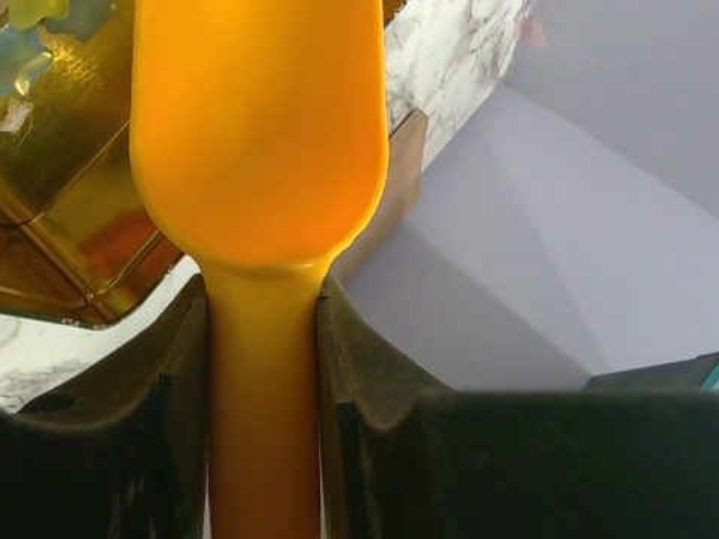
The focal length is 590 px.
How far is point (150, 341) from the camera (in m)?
0.100
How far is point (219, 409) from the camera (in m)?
0.118
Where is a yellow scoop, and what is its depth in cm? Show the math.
Pixel: (260, 104)
Edges: (145, 203), (375, 203)
Size in the image = 375 − 145 = 230 px
Real size ≈ 4.8 cm
Depth = focal length × real size ÷ size in the image = 590 × 4.8 ÷ 230 = 12.3 cm
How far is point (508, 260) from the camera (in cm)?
68.8
